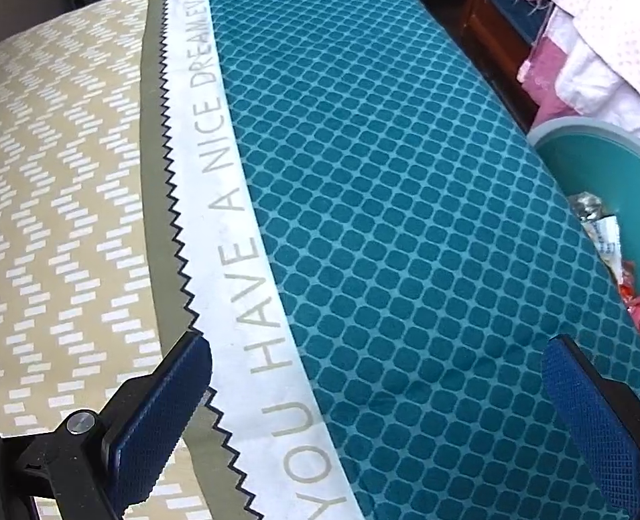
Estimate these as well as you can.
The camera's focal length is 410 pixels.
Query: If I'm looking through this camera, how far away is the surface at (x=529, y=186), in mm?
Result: around 218 millimeters
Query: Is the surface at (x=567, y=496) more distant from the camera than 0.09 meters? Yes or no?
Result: yes
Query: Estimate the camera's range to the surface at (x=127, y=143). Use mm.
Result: around 237 millimeters
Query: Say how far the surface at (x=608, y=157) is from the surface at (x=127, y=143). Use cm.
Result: around 43.3 centimeters
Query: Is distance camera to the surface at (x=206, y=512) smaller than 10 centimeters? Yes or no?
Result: no
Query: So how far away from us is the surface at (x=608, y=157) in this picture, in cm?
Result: around 33.7 centimeters
